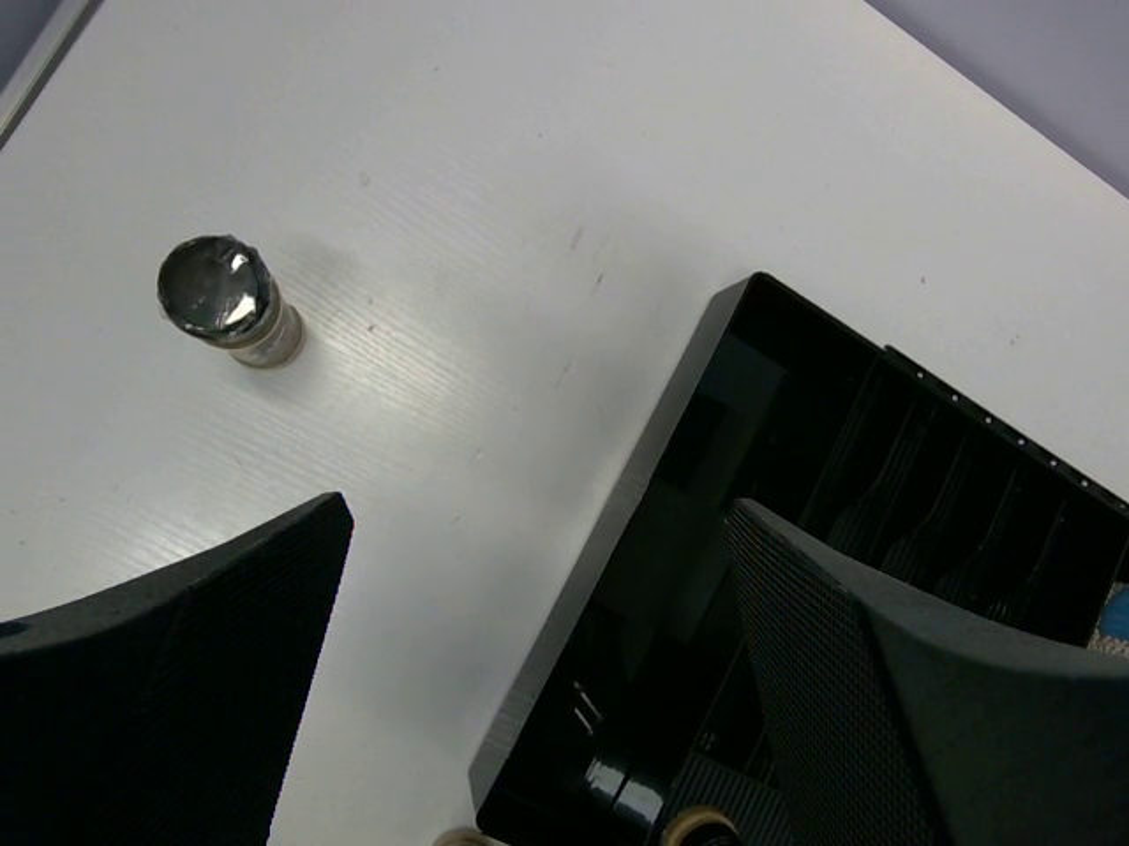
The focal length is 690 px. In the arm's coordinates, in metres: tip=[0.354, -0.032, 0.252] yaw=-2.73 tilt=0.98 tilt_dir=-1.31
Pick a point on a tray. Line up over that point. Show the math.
Tray: at (828, 513)
Spot straight below the gripper: (455, 492)
Offset right in the image ≈ 0.224 m
Offset up in the image ≈ -0.011 m
Image right, in the arm's axes = (cos(yaw), sin(yaw)) = (cos(-2.73), sin(-2.73)) = (-0.916, -0.400)
Image up, in the arm's axes = (-sin(yaw), cos(yaw)) = (0.400, -0.916)
Move = offset right × image right + offset up × image up = 0.224 × (-0.916, -0.400) + (-0.011) × (0.400, -0.916) = (-0.210, -0.080) m
Goal = tip + move = (0.354, -0.032) + (-0.210, -0.080) = (0.144, -0.112) m
Distance to move = √((-0.210)² + (-0.080)²) = 0.225 m
Lined up to begin with (within 0.02 m)? 0.225 ≥ 0.02, so no
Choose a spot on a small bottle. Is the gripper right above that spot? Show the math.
Small bottle: at (231, 304)
Spot straight below the gripper: (455, 492)
Offset right in the image ≈ -0.094 m
Offset up in the image ≈ 0.072 m
Image right, in the arm's axes = (cos(yaw), sin(yaw)) = (cos(-2.73), sin(-2.73)) = (-0.916, -0.400)
Image up, in the arm's axes = (-sin(yaw), cos(yaw)) = (0.400, -0.916)
Move = offset right × image right + offset up × image up = -0.094 × (-0.916, -0.400) + 0.072 × (0.400, -0.916) = (0.115, -0.028) m
Goal = tip + move = (0.354, -0.032) + (0.115, -0.028) = (0.469, -0.060) m
Distance to move = √(0.115² + (-0.028)²) = 0.118 m
Lined up (within 0.02 m)? 0.118 ≥ 0.02, so no
